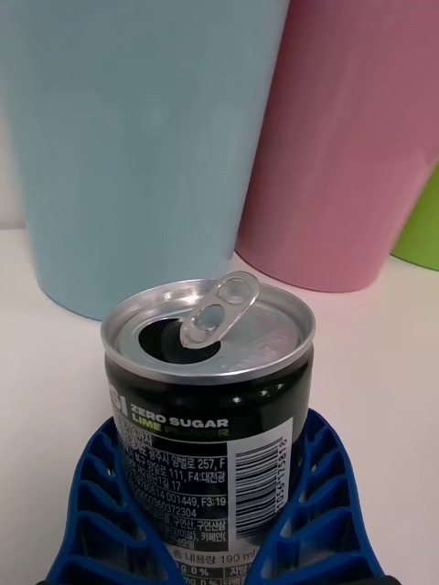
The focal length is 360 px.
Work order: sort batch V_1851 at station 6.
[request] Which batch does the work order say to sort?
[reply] The work order says to sort batch V_1851.
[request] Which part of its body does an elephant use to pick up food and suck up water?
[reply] An elephant uses its trunk.
[request] Tell me how much more distant the spot at [380, 335] is than the pink bin seen at [351, 138]. Use millimetres.
[reply] 40 mm
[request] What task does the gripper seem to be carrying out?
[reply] Picking up or sorting a drink can
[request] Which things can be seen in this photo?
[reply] Drink can, blue gripper fingers, light blue, pink and green containers
[request] how about the light blue bin seen at [128, 138], is it farther than 360 mm from the camera
(Y/N)
[reply] N
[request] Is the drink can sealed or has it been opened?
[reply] The can has been opened, and its tab is sticking up.
